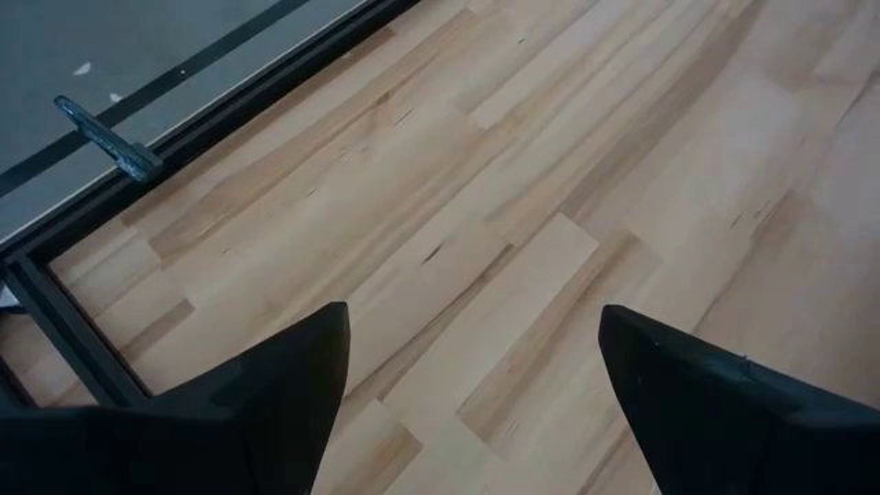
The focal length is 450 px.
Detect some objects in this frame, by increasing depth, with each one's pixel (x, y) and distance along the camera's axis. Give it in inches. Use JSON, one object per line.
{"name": "black metal frame", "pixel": [25, 259], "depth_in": 12.8}
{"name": "dark metal clamp", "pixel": [135, 160], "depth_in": 13.3}

